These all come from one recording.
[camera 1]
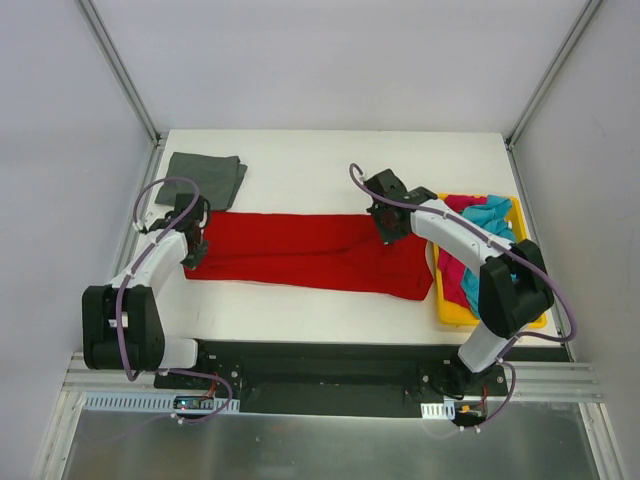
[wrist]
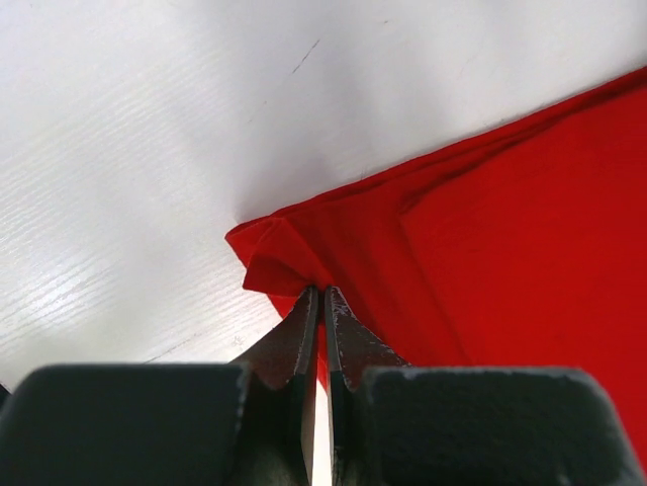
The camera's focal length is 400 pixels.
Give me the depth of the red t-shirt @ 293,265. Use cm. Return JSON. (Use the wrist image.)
{"result_cm": 16.7}
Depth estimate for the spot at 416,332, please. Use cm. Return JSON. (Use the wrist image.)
{"result_cm": 21.4}
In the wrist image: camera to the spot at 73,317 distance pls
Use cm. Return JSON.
{"result_cm": 19.9}
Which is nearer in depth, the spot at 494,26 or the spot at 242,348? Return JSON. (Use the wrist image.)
{"result": "spot at 494,26"}
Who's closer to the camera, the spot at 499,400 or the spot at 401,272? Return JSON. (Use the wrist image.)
{"result": "spot at 499,400"}
